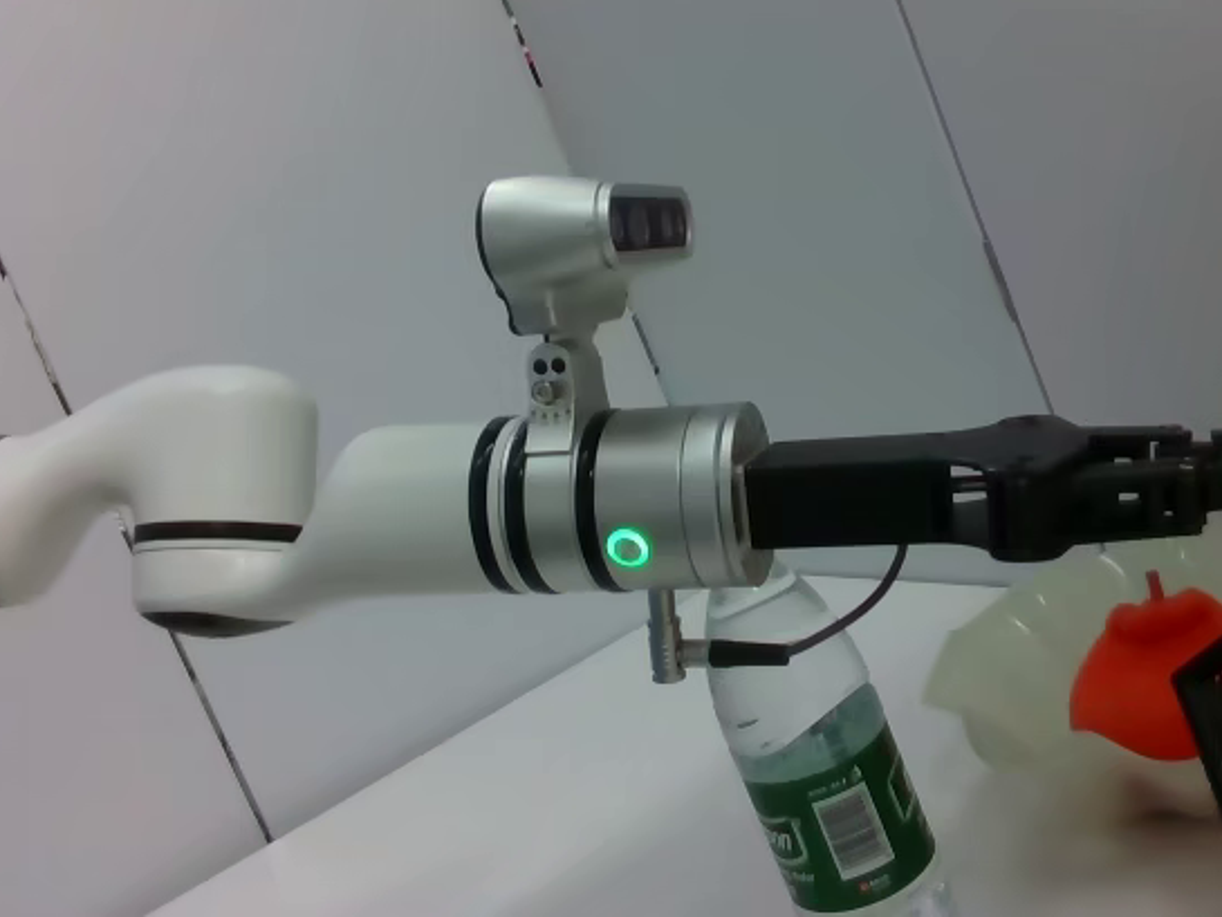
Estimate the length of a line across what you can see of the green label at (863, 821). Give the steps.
Real span ≈ 5.6 cm
Edge pixels: (776, 857), (915, 800)
Span in the image = sqrt((915 - 776)^2 + (857 - 800)^2) = 150 px
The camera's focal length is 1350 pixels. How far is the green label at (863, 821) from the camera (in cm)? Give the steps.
Depth = focal length * real span / span in the image = 1350 * 5.6 / 150 = 50.4 cm
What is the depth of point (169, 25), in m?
0.93
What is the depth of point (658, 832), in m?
0.70
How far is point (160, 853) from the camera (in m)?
0.90
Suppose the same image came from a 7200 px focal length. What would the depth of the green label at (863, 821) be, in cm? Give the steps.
Depth = focal length * real span / span in the image = 7200 * 5.6 / 150 = 268.8 cm
